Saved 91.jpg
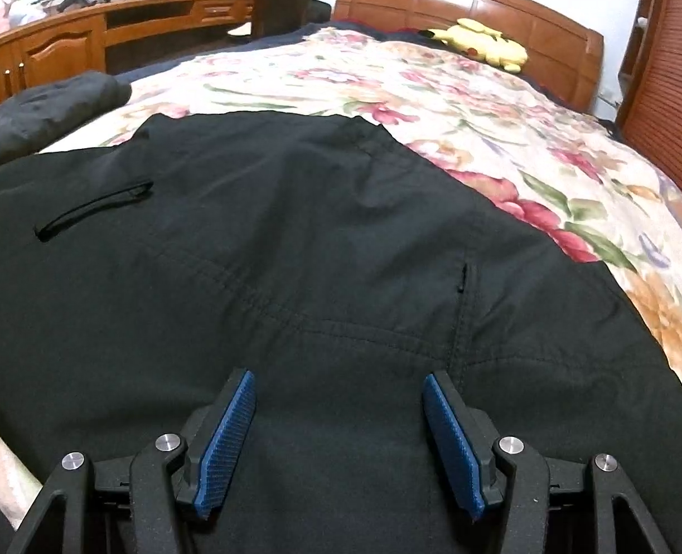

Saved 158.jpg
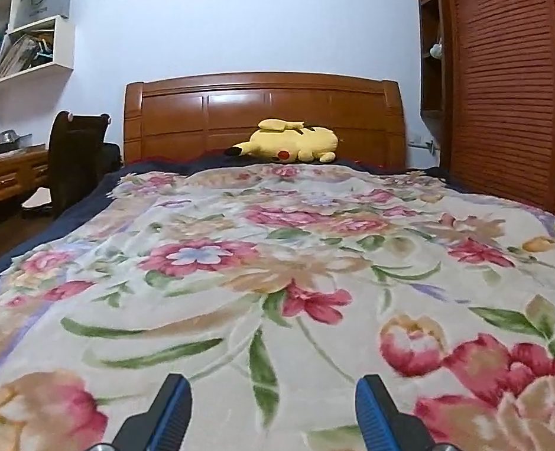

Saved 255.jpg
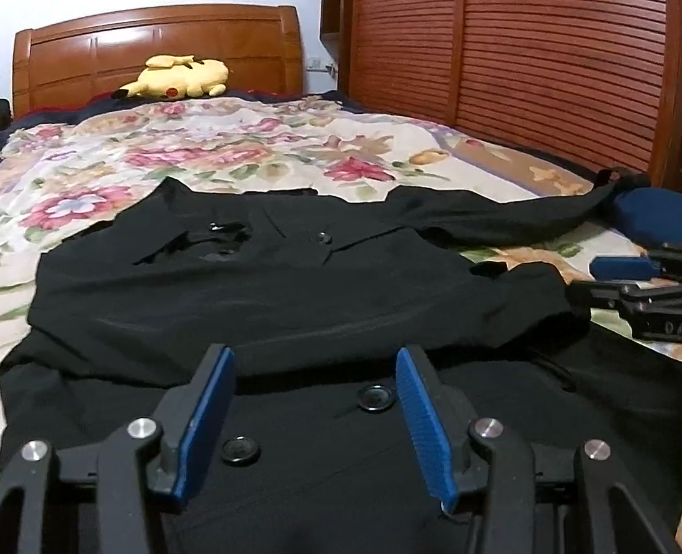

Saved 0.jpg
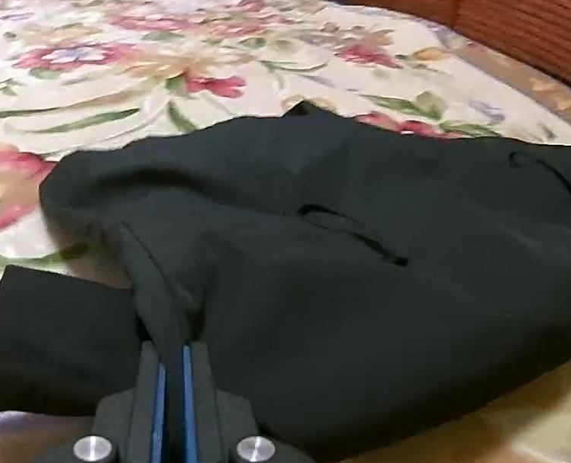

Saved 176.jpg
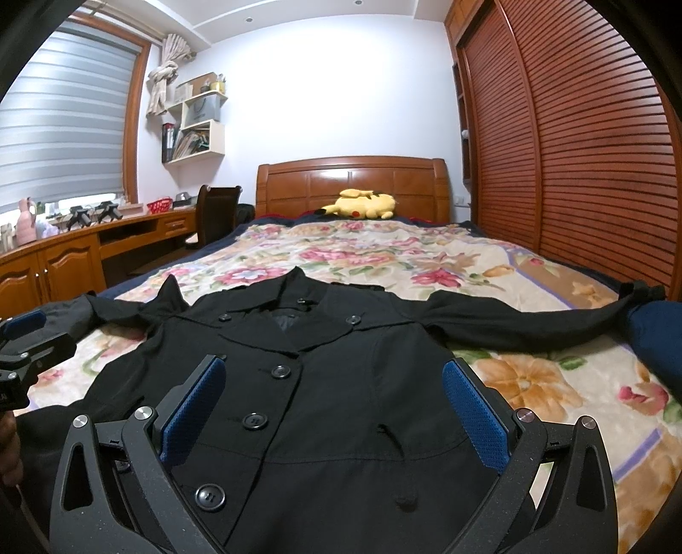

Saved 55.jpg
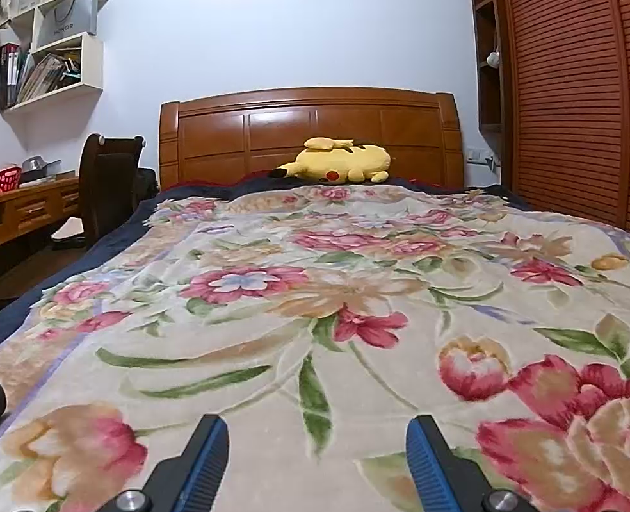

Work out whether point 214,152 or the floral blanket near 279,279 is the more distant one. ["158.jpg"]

Point 214,152.

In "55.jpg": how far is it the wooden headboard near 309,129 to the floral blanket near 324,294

Roughly 140.1 cm.

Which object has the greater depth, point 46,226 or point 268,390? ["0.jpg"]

Point 46,226.

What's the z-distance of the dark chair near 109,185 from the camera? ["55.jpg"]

Roughly 121.2 cm.

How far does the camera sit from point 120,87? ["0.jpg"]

Roughly 55.4 cm.

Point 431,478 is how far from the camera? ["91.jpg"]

Roughly 9.5 cm.

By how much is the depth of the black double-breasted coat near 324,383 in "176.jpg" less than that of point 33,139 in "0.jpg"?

13.0 cm.

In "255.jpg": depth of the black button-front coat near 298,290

Roughly 36.0 cm.

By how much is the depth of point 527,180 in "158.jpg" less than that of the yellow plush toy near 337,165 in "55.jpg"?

54.1 cm.

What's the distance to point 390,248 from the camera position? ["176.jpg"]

Roughly 108.8 cm.

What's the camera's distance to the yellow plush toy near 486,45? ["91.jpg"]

Roughly 121.7 cm.

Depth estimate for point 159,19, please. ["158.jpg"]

Roughly 170.5 cm.

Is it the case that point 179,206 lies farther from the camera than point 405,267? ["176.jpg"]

Yep.

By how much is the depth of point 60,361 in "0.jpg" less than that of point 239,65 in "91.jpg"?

56.9 cm.

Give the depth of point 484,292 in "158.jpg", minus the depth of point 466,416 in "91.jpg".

39.2 cm.

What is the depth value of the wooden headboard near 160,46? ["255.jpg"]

Roughly 140.8 cm.

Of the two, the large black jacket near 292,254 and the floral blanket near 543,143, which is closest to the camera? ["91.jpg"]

The large black jacket.

